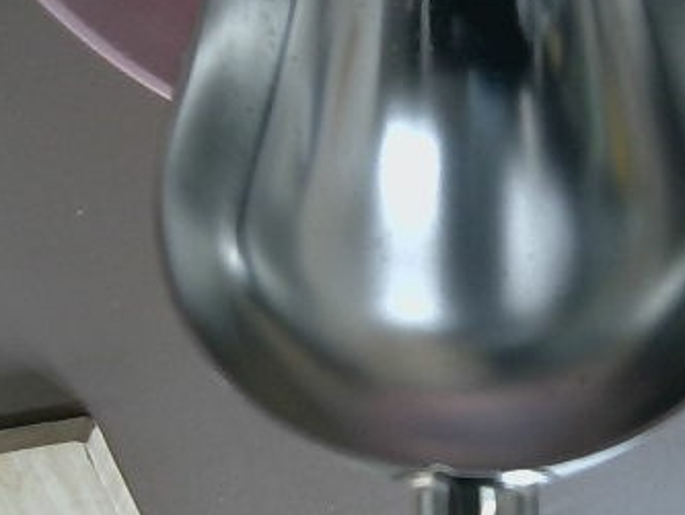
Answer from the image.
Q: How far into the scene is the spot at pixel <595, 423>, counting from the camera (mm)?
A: 112mm.
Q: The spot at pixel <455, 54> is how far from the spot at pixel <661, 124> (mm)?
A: 27mm.
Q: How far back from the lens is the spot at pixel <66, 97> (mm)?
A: 309mm.
